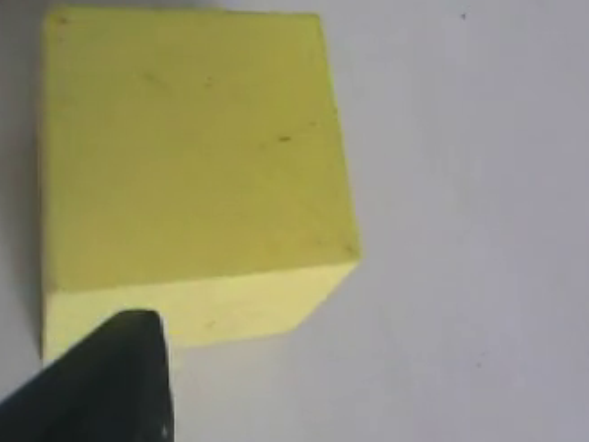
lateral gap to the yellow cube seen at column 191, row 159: left: 44 millimetres
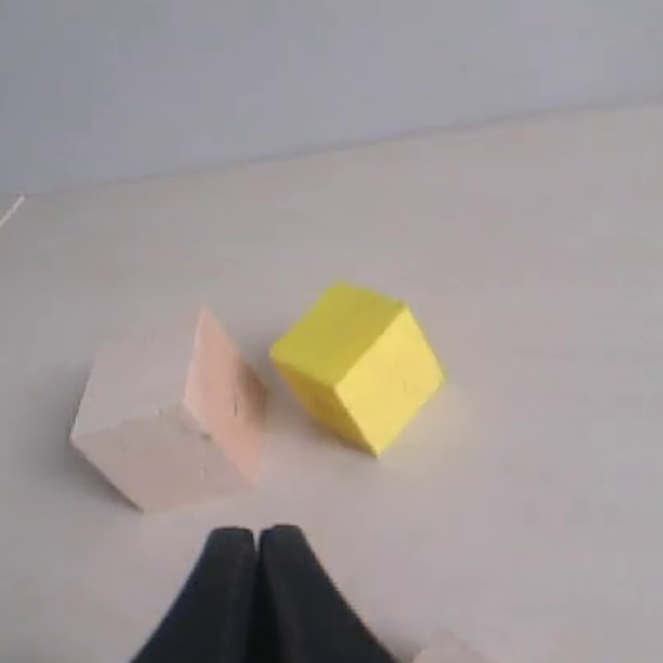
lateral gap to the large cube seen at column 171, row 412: left: 39 millimetres
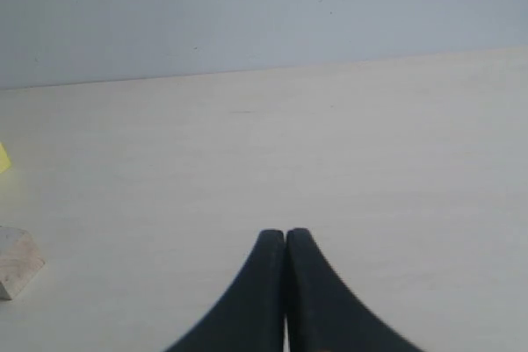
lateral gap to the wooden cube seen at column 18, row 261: left: 205 millimetres
